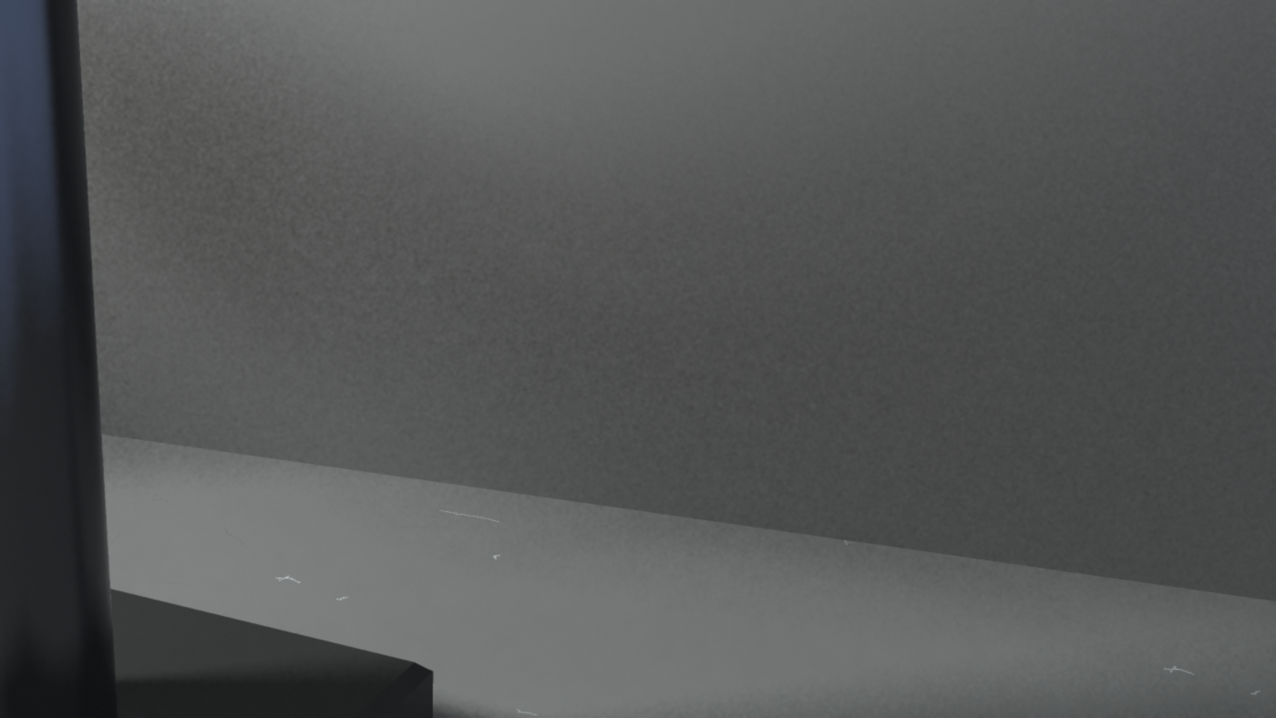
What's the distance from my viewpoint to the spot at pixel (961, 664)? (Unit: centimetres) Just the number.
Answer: 28.9
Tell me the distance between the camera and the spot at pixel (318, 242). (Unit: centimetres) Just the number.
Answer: 34.5
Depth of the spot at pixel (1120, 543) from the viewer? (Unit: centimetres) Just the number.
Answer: 32.2
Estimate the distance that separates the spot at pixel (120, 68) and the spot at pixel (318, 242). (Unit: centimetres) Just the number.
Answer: 5.3
